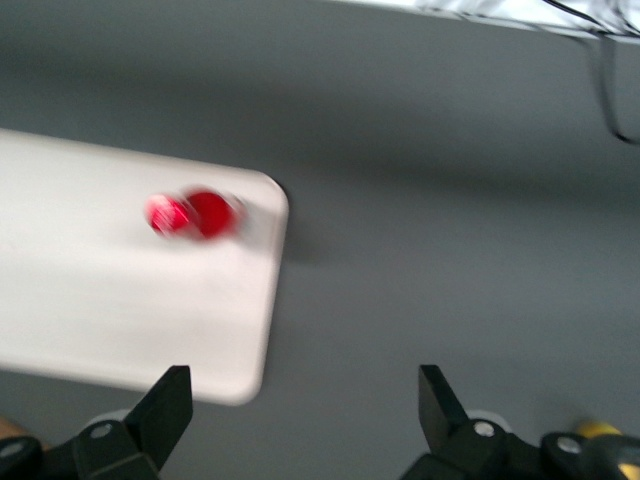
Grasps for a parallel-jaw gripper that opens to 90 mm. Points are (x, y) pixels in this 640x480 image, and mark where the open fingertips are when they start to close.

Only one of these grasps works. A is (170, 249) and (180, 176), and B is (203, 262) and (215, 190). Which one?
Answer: A

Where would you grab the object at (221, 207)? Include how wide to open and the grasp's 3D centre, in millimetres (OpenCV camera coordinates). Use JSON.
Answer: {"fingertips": [[168, 246], [195, 180]], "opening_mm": 64, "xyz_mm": [-127, -24, 343]}

